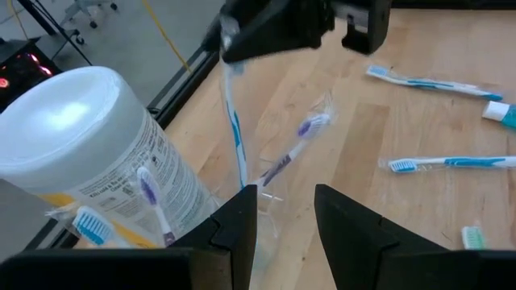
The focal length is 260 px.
Prompt: A robot computes the horizontal offset from the plastic-wrapped toothbrush located at (405, 165) to the white cap located at (497, 109) in image pixels, with x increasing rightward. Is that offset negative or positive?
Response: Positive

Prompt: Where would the white cap located at (497, 109) land, bottom or top, once the image is given a quarter-turn clockwise?
Response: Bottom

